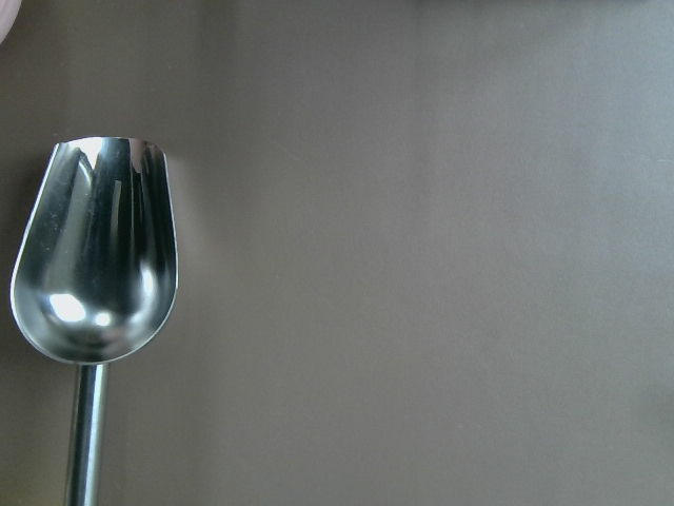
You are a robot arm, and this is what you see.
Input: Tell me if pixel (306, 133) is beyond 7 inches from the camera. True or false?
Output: true
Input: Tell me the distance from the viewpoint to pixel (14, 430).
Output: 12.9 inches
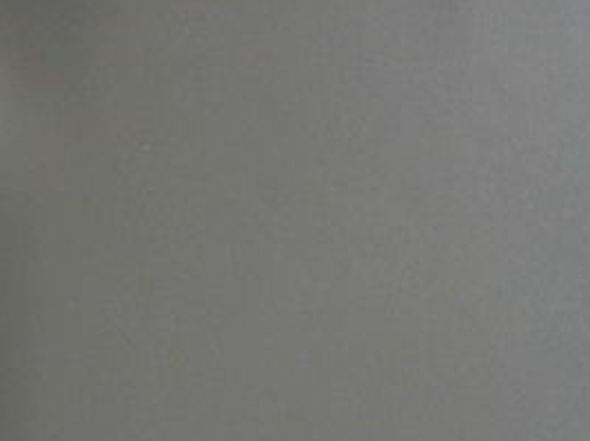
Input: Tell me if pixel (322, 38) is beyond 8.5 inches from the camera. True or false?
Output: true
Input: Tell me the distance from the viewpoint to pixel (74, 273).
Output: 13.5 inches
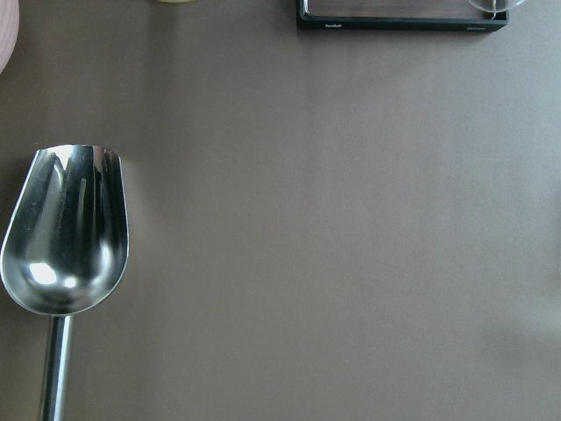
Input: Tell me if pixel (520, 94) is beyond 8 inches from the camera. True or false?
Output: true
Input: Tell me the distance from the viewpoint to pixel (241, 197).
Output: 15.0 inches
